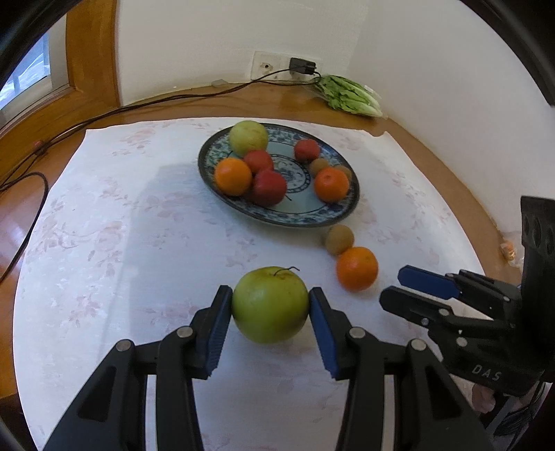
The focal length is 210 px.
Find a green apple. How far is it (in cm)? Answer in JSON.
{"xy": [270, 306], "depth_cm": 9.8}
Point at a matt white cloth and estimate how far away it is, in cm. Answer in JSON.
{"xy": [114, 249], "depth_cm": 14.2}
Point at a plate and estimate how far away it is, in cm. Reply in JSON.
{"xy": [277, 218], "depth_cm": 17.9}
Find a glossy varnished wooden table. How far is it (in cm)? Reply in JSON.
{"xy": [414, 140], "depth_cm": 50.6}
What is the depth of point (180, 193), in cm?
18.8
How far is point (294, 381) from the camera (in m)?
0.119
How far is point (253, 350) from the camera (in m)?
0.127
